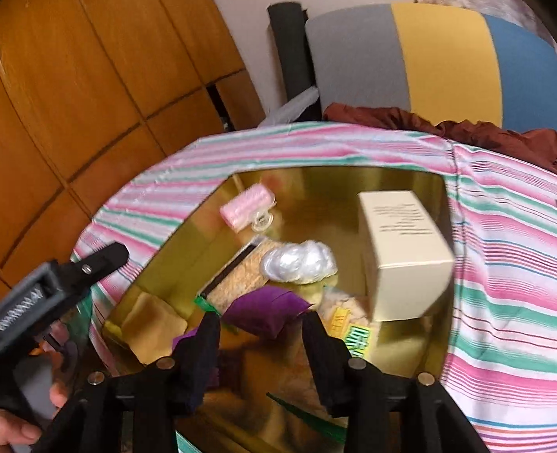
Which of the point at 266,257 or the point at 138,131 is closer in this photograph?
the point at 266,257

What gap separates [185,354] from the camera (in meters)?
0.078

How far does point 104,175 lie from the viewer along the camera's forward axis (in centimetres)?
68.1

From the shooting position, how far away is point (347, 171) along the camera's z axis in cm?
26.1

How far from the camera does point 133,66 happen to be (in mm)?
673

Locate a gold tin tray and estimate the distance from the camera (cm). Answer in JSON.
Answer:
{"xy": [415, 183], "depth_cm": 21.9}

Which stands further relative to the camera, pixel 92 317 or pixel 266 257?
pixel 92 317

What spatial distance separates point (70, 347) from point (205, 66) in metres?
1.246

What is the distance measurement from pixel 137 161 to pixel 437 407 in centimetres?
100.3

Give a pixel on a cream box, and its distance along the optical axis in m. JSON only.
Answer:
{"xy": [403, 250], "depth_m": 0.129}

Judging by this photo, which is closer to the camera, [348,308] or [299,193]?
[348,308]

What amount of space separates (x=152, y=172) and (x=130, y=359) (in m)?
0.658

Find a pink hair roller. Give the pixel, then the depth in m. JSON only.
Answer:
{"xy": [245, 208], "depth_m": 0.302}

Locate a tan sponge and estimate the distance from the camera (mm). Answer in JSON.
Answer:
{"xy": [152, 324], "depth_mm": 189}

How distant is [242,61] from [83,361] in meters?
1.536

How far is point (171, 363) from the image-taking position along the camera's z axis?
7.0cm

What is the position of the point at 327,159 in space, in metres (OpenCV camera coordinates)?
(0.081, -0.112, 0.381)

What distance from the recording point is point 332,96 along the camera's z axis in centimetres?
88.9

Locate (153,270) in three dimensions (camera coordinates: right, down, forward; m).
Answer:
(-0.141, 0.047, 0.242)

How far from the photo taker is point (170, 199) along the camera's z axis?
0.479 meters

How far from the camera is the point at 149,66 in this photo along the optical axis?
733 mm
